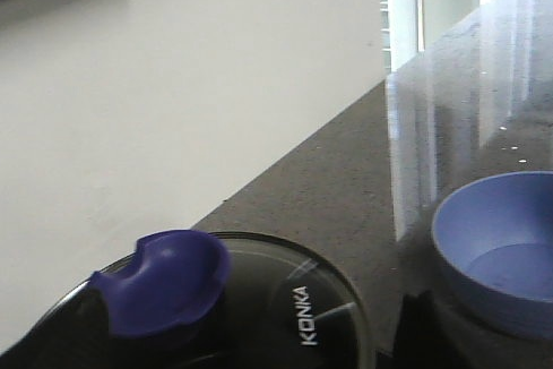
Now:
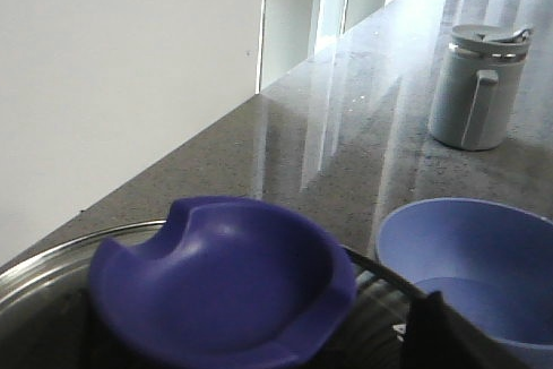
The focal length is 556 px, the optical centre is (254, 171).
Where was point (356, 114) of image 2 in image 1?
[482, 87]
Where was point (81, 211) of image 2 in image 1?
[224, 200]
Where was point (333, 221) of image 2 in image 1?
[433, 196]
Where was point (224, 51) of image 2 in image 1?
[342, 49]
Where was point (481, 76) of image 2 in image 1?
out of view
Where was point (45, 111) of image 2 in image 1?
[186, 129]
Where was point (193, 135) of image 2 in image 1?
[320, 127]
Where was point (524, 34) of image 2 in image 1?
out of view
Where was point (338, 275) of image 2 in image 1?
moved
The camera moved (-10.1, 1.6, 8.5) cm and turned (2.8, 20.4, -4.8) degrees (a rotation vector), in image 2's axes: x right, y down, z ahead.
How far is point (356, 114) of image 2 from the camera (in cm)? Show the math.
Match in image 1: (482, 87)
Lens distortion: small
With the camera's turn undone = (482, 87) rotated by (-2.8, -20.4, 4.8) degrees = (276, 130)
Disparity in x = 276 - 356 = -80 px
Pixels from centre = 276 - 254 = 22 px
Depth = (focal length * move right - pixels from centre * move ahead) / disparity = (556 * (-10.1) - 22 * 8.5) / (-80) = (-5615.6 - 187) / (-80) = -5802.6 / (-80) = 72.5 cm
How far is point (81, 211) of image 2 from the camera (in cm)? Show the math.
Match in image 1: (224, 200)
Lens distortion: small
With the camera's turn undone = (224, 200) rotated by (-2.8, -20.4, 4.8) degrees = (8, 220)
Disparity in x = 8 - 81 = -73 px
Pixels from centre = 8 - 254 = -246 px
Depth = (focal length * move right - pixels from centre * move ahead) / disparity = (556 * (-10.1) - (-246) * 8.5) / (-73) = (-5615.6 - (-2091)) / (-73) = -3524.6 / (-73) = 48.3 cm
